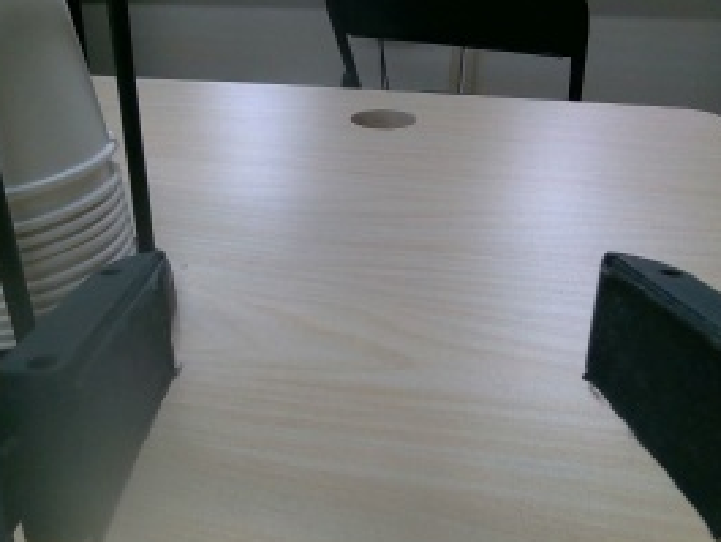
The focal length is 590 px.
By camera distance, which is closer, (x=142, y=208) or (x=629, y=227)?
(x=142, y=208)

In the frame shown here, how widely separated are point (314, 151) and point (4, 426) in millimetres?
333

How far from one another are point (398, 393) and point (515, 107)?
0.347m

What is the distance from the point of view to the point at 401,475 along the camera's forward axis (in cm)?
16.6

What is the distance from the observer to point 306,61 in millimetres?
1564

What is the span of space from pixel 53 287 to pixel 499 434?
5.68 inches

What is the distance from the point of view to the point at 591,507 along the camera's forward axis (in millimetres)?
159

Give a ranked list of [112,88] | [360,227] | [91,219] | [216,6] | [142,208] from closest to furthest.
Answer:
[91,219], [142,208], [360,227], [112,88], [216,6]

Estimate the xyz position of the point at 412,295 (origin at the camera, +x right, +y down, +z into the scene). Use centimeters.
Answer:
(2.0, 1.0, 24.2)

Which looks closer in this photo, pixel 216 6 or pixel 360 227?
pixel 360 227

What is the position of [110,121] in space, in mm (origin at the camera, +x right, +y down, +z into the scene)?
(-192, -115, 439)

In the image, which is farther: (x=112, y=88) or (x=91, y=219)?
(x=112, y=88)

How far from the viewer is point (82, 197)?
0.182 meters

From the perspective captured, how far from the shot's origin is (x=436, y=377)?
201mm

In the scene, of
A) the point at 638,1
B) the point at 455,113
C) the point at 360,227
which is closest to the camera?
the point at 360,227

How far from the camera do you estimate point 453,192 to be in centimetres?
33.0

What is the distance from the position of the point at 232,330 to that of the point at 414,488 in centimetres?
9.2

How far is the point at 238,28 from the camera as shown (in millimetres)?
1565

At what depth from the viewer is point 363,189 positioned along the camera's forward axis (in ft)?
1.094

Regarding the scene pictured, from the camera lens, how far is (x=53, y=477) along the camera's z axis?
0.222ft

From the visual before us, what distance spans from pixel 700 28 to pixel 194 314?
58.91 inches

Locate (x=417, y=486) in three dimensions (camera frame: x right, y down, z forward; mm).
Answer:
(15, 58, 163)

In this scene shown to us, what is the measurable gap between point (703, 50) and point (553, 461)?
1.501 metres
